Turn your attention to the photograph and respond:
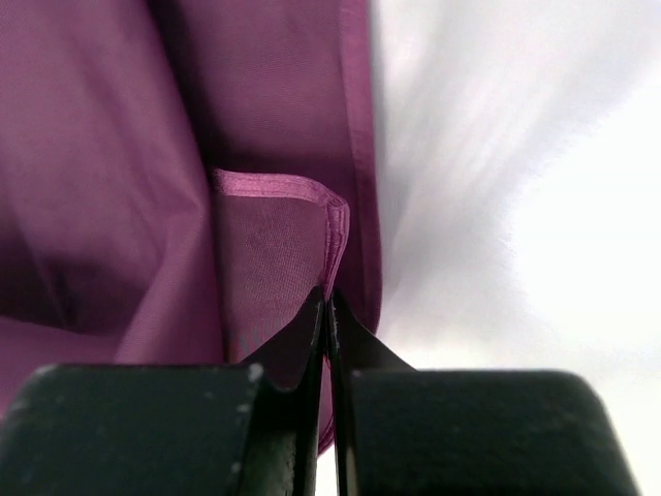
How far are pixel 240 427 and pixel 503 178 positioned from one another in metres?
0.113

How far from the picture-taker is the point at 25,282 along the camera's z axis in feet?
0.592

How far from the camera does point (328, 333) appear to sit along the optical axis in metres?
0.107

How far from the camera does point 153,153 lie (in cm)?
14.0

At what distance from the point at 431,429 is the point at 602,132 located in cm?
11.2

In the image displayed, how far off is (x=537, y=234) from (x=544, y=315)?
0.099 feet

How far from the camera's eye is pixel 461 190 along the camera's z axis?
0.416 ft

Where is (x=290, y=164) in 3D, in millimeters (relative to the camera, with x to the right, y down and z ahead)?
(-14, -28, 137)

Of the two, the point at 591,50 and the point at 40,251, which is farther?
the point at 40,251

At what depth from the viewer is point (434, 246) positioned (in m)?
0.137

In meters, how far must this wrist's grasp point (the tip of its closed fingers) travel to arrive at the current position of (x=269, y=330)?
0.029

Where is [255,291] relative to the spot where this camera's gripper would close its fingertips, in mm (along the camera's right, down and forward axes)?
(-27, -1, 6)

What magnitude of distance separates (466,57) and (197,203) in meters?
0.097

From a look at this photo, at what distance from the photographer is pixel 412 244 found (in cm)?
13.9

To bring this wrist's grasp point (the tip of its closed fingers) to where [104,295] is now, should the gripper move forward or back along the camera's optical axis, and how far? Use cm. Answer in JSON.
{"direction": "forward", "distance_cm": 2.8}

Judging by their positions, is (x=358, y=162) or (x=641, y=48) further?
(x=358, y=162)

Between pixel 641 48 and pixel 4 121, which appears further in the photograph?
pixel 4 121

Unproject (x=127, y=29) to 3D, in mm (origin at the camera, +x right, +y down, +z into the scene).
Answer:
(-64, -68, 125)

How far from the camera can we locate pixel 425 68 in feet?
0.379

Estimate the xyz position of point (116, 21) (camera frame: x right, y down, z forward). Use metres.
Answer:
(-0.067, -0.071, 0.125)

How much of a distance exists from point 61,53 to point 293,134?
0.087 metres

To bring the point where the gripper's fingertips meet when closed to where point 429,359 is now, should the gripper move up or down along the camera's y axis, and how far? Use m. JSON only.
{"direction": "down", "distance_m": 0.025}

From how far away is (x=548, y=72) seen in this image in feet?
0.350

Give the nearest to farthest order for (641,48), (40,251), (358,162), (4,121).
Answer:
(641,48), (358,162), (4,121), (40,251)

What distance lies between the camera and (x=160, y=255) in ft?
0.525

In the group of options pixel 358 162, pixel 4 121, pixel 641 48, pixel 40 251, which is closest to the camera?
pixel 641 48

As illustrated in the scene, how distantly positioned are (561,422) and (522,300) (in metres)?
0.115
